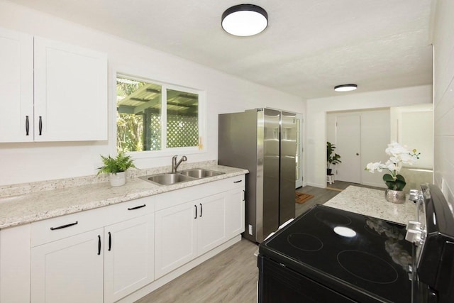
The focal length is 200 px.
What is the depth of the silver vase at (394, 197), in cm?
153.7
